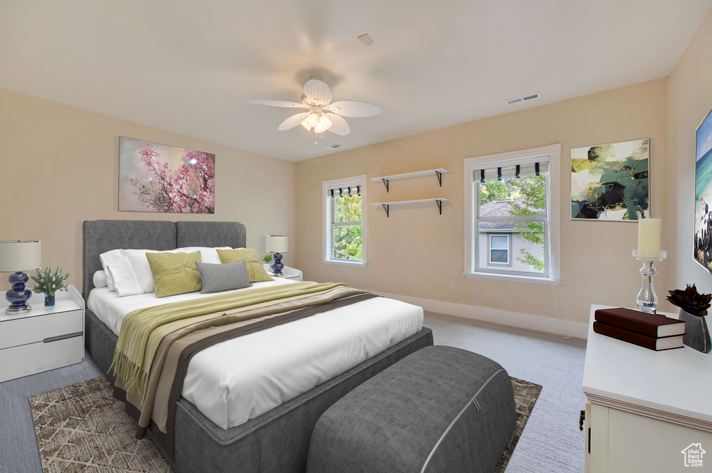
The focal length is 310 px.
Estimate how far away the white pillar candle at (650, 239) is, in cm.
156.3
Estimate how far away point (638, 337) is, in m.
1.227
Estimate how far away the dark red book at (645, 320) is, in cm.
127.2
